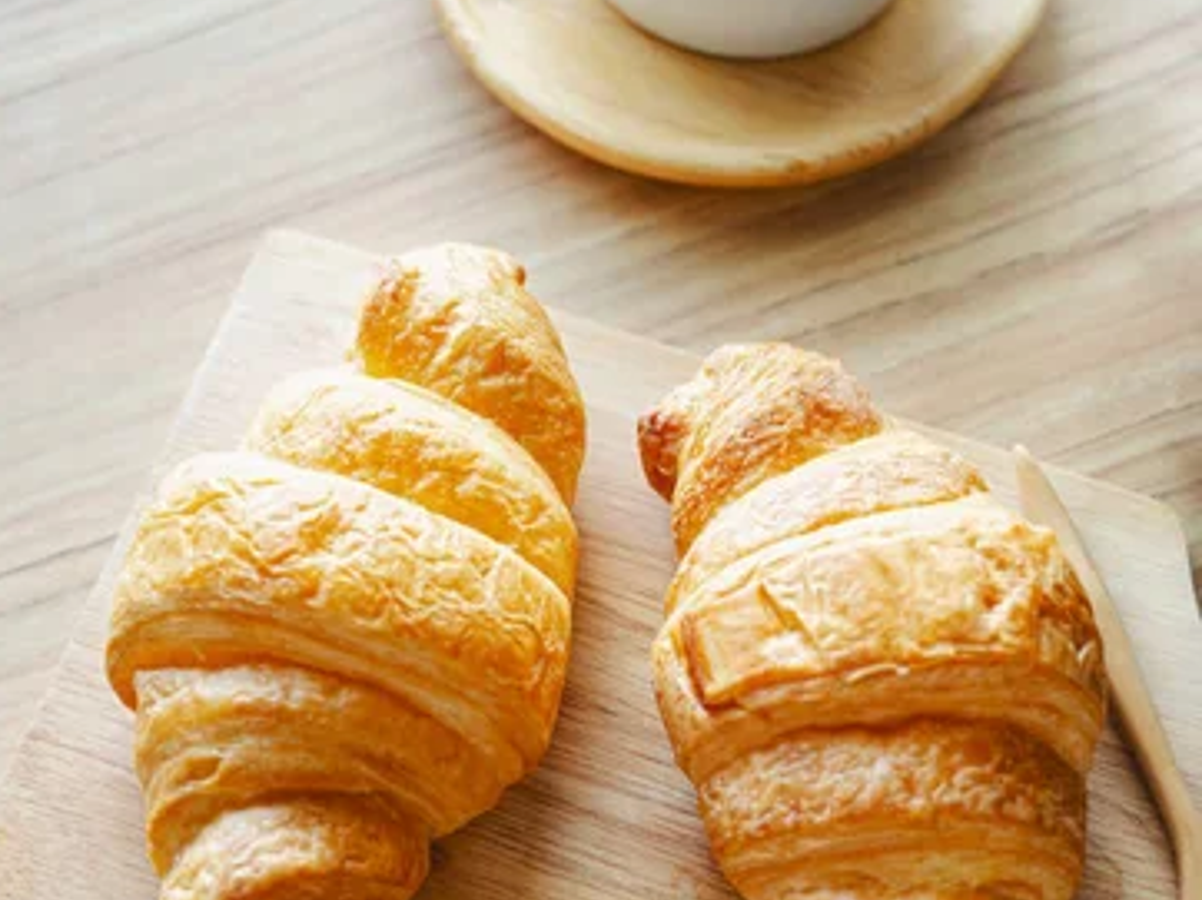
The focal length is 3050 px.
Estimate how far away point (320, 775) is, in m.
0.491
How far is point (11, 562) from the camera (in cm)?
55.8
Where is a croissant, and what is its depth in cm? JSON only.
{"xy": [881, 738], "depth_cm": 48.5}
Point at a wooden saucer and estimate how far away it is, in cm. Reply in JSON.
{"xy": [748, 101], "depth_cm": 59.2}
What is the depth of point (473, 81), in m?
0.610
